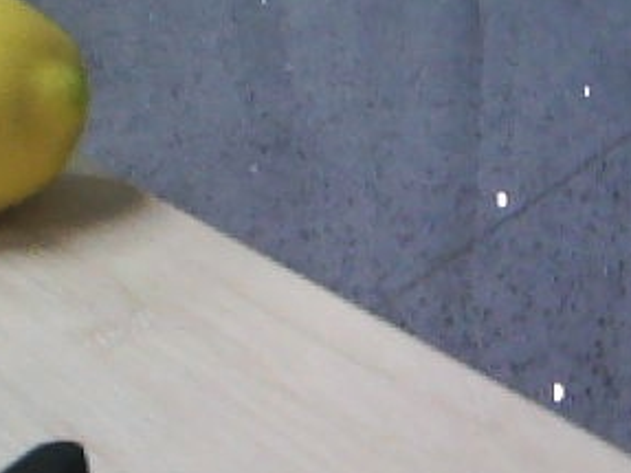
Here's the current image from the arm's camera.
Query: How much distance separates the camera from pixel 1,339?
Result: 28.9 cm
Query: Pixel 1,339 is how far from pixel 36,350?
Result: 1.1 cm
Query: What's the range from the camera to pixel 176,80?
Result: 47.4 cm
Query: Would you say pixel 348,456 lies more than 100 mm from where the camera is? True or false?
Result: true
